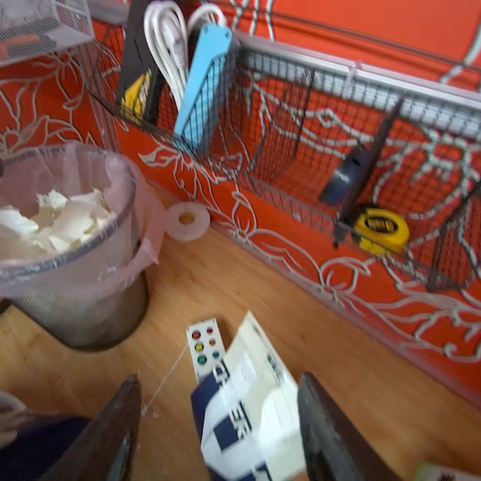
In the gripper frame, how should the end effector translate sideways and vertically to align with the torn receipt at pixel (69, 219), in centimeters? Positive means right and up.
[-22.4, -7.0]
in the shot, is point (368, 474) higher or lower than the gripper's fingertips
lower
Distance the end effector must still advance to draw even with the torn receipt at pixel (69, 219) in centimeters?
29.7
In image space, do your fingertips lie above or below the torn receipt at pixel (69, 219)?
below
